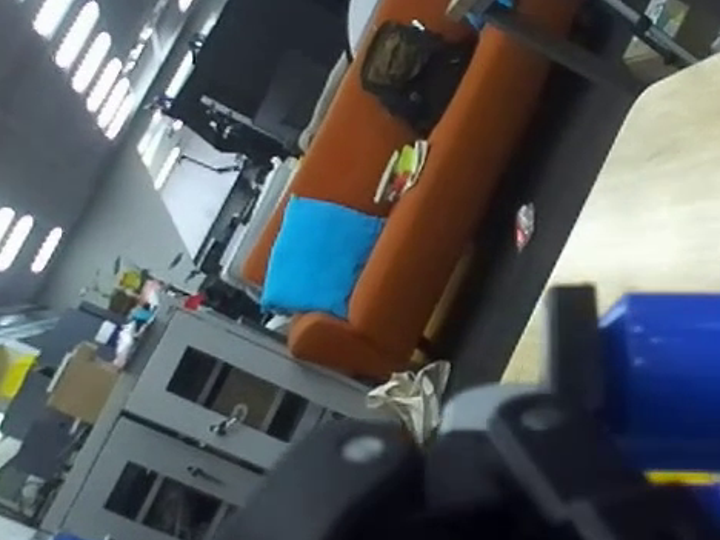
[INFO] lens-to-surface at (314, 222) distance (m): 4.0
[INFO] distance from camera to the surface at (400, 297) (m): 3.7
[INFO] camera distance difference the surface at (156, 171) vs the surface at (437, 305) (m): 2.2
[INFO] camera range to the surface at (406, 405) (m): 3.5
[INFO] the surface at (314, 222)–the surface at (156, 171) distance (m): 2.2
